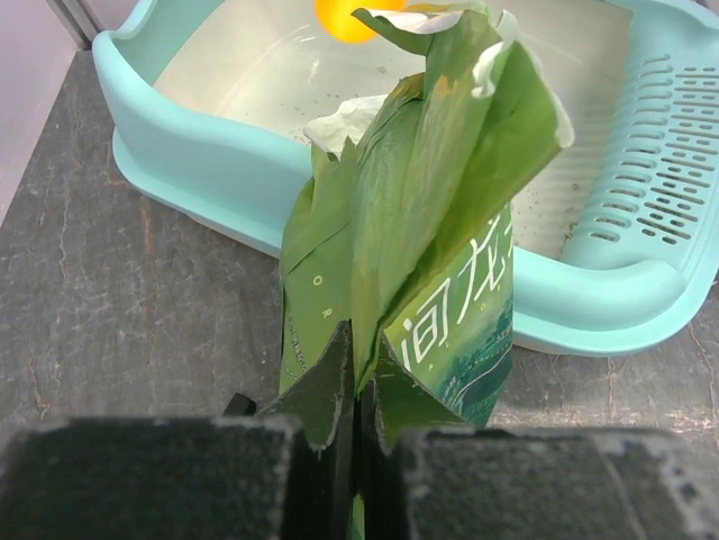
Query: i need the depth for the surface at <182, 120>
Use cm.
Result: Estimated at 31.3 cm.
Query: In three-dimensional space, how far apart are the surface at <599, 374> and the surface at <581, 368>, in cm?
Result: Best guess: 1.3 cm.
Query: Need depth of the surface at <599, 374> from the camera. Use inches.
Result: About 14.4 in.
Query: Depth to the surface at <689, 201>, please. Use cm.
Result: I'd say 30.7 cm.
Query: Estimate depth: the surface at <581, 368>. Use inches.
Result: The camera is 14.6 in from the surface at <581, 368>.
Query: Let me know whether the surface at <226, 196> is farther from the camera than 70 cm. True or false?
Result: false
